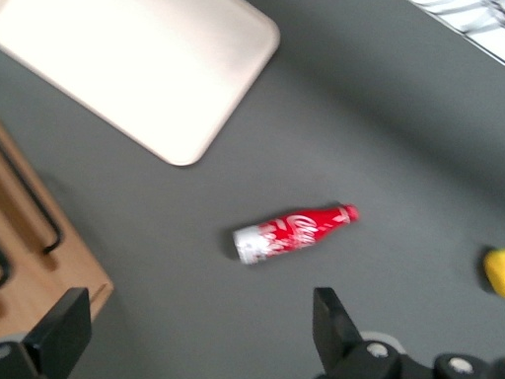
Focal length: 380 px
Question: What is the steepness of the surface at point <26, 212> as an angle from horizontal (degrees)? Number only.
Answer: 82

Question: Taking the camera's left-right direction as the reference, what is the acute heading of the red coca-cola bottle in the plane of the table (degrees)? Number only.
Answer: 16

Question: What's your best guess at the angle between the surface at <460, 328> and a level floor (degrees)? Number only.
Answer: 0

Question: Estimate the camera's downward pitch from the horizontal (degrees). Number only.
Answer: 80

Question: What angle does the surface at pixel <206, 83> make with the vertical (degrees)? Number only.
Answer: 90

